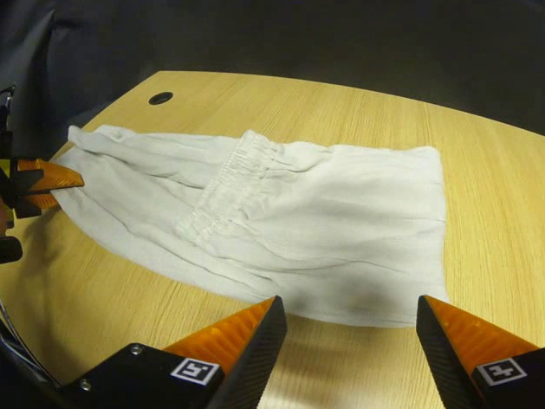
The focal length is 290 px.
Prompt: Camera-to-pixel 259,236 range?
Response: The camera is separated from pixel 259,236 by 10.1 inches.

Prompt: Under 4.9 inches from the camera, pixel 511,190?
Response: no

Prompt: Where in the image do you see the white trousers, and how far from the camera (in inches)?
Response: 278,230, 10.1 inches

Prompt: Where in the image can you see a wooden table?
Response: 529,247

